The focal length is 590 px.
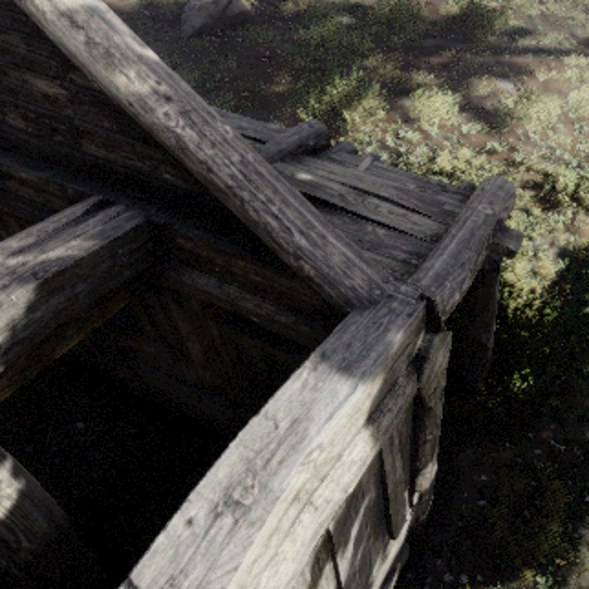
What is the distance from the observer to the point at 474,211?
5.09m

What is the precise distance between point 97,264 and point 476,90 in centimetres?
1091

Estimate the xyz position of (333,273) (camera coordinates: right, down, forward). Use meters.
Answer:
(0.29, -0.16, 4.01)

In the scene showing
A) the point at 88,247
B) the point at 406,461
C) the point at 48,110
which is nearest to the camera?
the point at 88,247

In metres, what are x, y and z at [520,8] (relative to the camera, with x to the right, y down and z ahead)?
(6.62, -8.41, 15.71)

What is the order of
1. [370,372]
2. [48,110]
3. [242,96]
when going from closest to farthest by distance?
[370,372] → [48,110] → [242,96]

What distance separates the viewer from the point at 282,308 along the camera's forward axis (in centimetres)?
463

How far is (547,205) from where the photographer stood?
1035cm

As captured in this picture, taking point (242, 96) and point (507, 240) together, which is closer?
point (507, 240)

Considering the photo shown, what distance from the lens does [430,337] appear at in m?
4.17

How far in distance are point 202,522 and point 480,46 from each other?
1465cm

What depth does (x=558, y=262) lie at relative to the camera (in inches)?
372

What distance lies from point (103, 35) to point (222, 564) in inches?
135

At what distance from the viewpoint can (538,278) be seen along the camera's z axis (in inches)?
359

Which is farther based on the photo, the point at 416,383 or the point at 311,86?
the point at 311,86

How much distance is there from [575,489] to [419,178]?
4.12m

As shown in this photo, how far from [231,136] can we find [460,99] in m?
9.97

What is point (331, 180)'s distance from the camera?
568 cm

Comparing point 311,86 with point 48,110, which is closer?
point 48,110

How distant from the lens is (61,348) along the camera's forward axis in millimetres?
4811

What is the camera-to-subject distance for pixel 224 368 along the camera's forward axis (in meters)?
6.43

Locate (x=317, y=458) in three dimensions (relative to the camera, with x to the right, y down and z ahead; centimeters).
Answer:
(15, 87, 329)

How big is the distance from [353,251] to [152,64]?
6.34 feet
